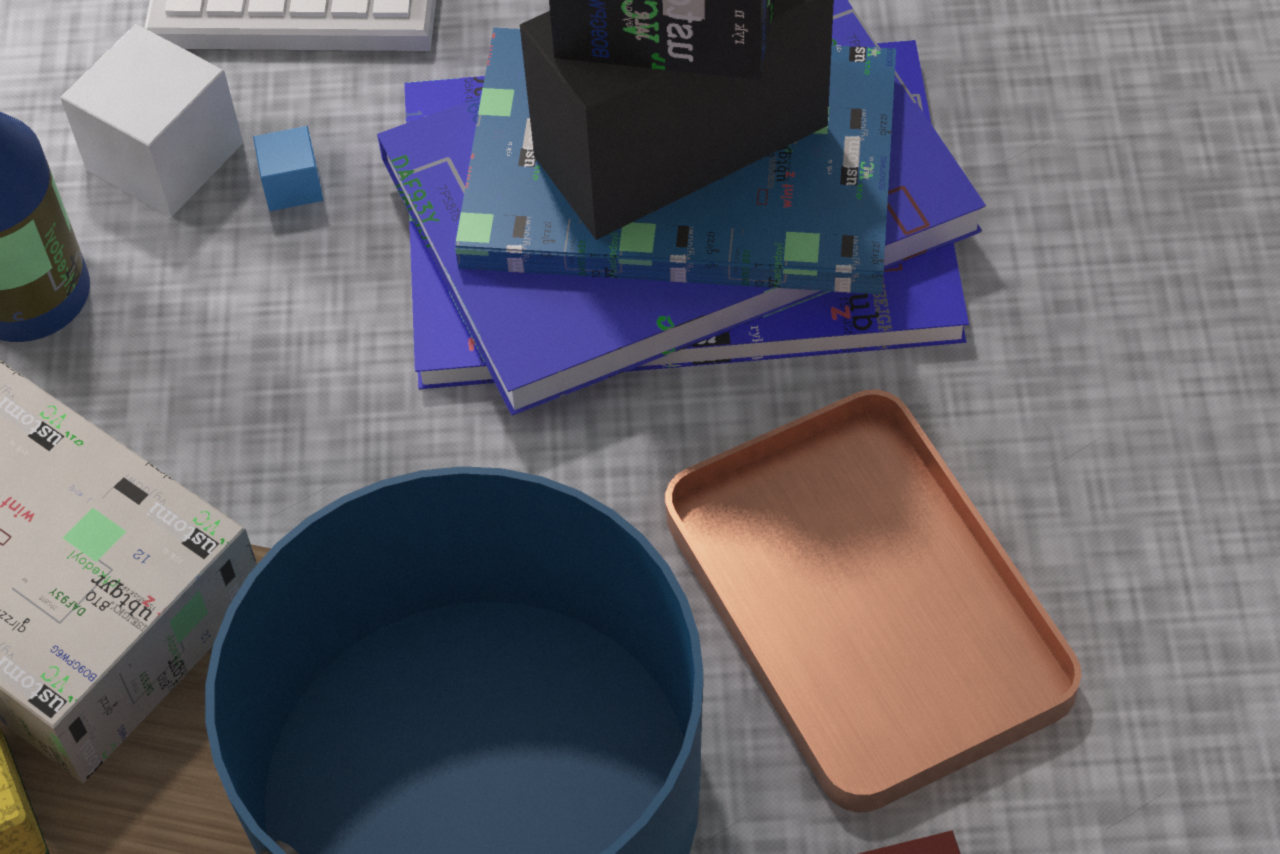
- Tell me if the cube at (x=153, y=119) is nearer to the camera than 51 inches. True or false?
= True
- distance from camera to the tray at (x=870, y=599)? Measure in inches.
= 37.3
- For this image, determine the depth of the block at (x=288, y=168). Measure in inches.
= 41.2
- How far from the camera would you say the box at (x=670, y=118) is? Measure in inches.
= 37.6
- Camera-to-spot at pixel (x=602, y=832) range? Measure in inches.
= 35.3
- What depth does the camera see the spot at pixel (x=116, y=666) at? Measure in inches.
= 35.1
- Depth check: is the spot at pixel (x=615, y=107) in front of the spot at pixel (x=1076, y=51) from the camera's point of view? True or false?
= True
